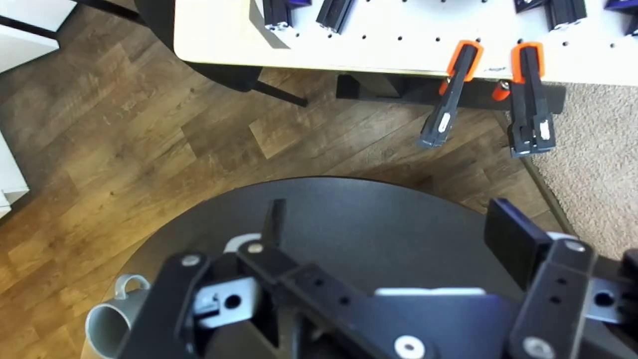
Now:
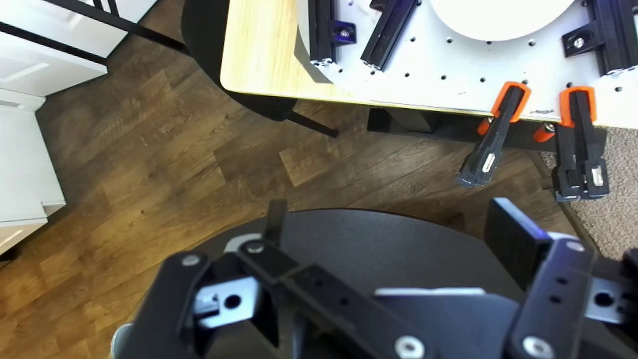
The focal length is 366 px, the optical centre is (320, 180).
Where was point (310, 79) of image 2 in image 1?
[267, 44]
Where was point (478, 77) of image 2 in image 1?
[433, 36]
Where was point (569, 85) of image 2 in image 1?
[520, 41]
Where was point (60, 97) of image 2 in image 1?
[10, 76]
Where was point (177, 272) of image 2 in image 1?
on the gripper
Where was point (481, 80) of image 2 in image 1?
[437, 39]
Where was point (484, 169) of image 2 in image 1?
[440, 129]
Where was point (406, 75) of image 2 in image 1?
[363, 37]
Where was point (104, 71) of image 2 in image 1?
[56, 46]
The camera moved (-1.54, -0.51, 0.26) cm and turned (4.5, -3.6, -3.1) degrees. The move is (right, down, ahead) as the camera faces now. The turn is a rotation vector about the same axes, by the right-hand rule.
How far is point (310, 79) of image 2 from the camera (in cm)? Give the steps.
Same point in image 1: (267, 44)
Lens distortion: small
Without the rotation = (267, 44) rotated by (-4.5, 3.6, 3.1) degrees = (298, 75)
Disparity in x = 298 - 310 = -12 px
Pixels from centre = 298 - 320 = -22 px
Depth = (focal length * move right - pixels from centre * move ahead) / disparity = (366 * (-1.54) - (-22) * 0.26) / (-12) = (-563.64 - (-5.72)) / (-12) = -557.92 / (-12) = 46.5 cm
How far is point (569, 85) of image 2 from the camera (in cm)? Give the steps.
Same point in image 1: (520, 41)
Lens distortion: small
Without the rotation = (520, 41) rotated by (-4.5, 3.6, 3.1) degrees = (552, 80)
Disparity in x = 552 - 569 = -17 px
Pixels from centre = 552 - 320 = 232 px
Depth = (focal length * move right - pixels from centre * move ahead) / disparity = (366 * (-1.54) - 232 * 0.26) / (-17) = (-563.64 - 60.32) / (-17) = -623.96 / (-17) = 36.7 cm
